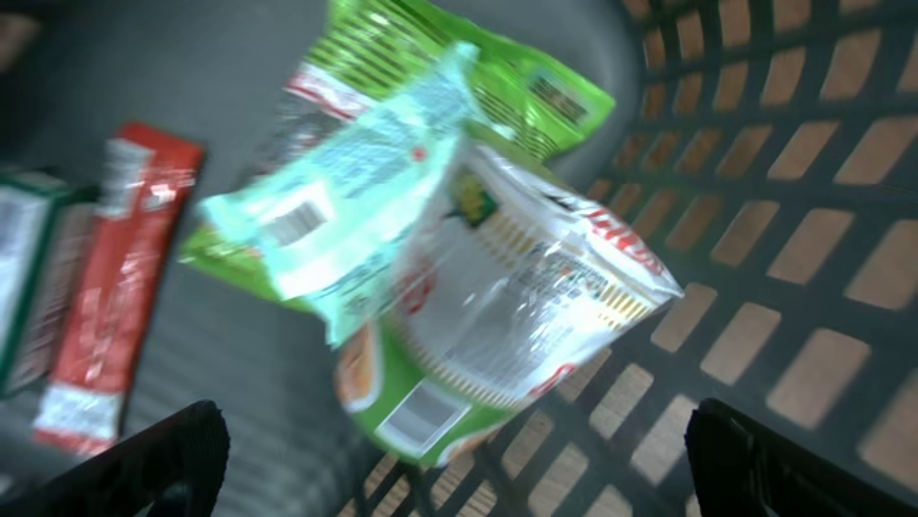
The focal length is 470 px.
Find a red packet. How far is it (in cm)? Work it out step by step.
Position in the image: (151, 158)
Edge pixels: (65, 447), (160, 132)
Apparent size = √((160 − 65)² + (447 − 132)²) = 329 px
Physical size ≈ 15.7 cm
Distance from the camera = focal length × physical size / apparent size = 470 × 15.7 / 329 = 22.4 cm
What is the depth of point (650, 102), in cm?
25.0
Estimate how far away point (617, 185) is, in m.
0.243
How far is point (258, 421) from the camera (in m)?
0.250
